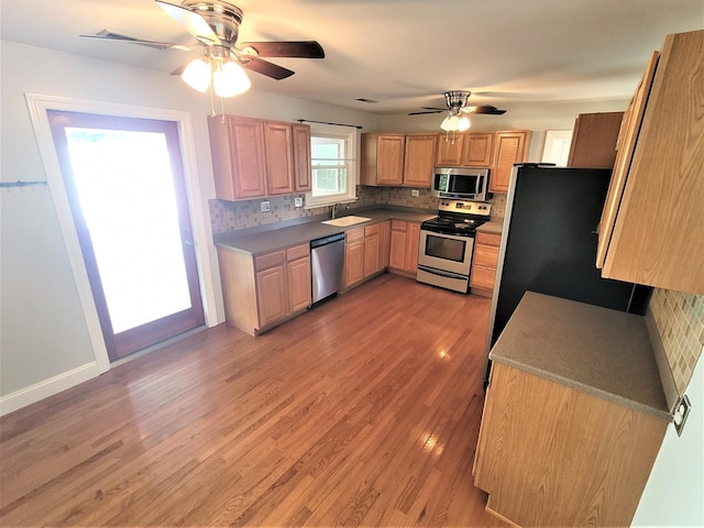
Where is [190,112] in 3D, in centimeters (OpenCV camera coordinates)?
(-143, -134, 285)

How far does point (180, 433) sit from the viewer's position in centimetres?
210

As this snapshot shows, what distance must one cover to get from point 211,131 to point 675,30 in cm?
323

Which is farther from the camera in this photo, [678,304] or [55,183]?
[55,183]

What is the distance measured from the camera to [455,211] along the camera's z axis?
471 centimetres

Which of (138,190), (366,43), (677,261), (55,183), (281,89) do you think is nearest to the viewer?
(677,261)

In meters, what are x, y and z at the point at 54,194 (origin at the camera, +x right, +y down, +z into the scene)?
(-2.06, -0.48, 2.22)

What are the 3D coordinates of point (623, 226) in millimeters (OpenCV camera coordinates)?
(890, -125, 1052)

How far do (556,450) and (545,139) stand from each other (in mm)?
3846

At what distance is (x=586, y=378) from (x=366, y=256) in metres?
3.31

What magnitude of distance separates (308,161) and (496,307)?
260cm

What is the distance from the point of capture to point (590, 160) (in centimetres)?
193

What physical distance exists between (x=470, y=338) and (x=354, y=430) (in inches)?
65.4

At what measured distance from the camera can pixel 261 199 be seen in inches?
141

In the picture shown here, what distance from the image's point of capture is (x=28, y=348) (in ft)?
7.41

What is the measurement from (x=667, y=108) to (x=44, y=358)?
365 cm

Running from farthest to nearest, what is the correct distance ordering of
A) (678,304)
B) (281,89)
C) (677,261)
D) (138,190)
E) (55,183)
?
1. (281,89)
2. (138,190)
3. (55,183)
4. (678,304)
5. (677,261)

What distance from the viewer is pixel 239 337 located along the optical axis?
323cm

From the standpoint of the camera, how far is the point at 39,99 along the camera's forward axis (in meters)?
2.06

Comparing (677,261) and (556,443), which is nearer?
(677,261)

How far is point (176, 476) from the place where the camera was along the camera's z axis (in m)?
1.82

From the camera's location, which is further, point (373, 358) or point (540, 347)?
point (373, 358)

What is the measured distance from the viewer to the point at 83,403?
7.68 feet
